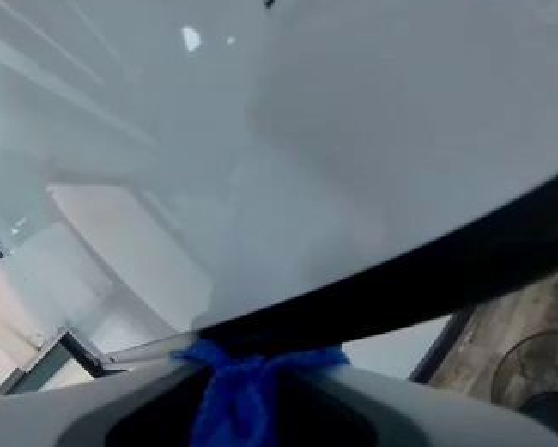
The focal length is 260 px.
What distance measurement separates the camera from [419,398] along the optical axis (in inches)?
2.53

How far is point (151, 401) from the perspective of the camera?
61 mm

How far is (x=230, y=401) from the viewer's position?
0.302 ft

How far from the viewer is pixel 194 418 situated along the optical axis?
3.30 inches

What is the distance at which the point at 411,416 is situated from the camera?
5.6 cm

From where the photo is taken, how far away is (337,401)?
0.068 meters

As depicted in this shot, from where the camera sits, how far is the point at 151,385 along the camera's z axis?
0.223 feet

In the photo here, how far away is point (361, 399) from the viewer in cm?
6.6

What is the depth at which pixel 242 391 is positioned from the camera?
0.094 meters
